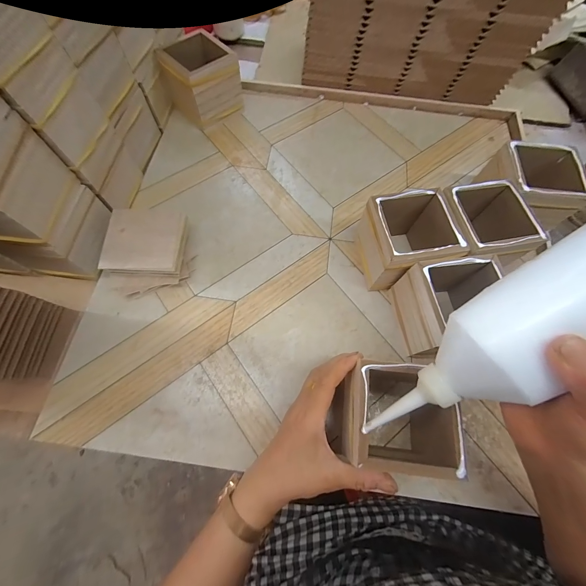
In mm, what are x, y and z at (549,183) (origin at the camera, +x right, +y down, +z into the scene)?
(346, -148, 365)

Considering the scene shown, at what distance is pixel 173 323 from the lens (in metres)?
0.35

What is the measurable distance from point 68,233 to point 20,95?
0.420 ft

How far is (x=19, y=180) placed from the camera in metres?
0.25

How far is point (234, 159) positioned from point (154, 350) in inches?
12.53

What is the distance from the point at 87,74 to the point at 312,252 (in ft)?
1.08

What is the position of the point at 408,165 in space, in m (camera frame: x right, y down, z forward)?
(0.191, -0.211, 0.448)

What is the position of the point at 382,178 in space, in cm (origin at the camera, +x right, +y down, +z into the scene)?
(14.5, -18.6, 44.0)

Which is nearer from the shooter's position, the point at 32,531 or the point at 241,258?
the point at 241,258

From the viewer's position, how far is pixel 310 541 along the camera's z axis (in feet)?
1.05

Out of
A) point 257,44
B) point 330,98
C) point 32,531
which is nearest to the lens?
point 330,98

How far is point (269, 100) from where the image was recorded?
1.644 ft

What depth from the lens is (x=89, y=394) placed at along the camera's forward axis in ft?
1.01

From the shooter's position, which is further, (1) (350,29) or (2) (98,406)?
(1) (350,29)

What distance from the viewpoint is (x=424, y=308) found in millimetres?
282

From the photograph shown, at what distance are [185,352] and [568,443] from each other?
1.127 feet

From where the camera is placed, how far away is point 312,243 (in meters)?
0.39

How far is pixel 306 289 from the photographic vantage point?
1.200 feet

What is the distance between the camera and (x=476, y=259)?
288 millimetres

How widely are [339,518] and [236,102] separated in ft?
2.08

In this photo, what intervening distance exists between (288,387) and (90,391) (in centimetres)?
22.6

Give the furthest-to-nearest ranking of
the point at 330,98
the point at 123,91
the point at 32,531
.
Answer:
the point at 32,531 > the point at 330,98 > the point at 123,91

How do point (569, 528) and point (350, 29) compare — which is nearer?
point (569, 528)
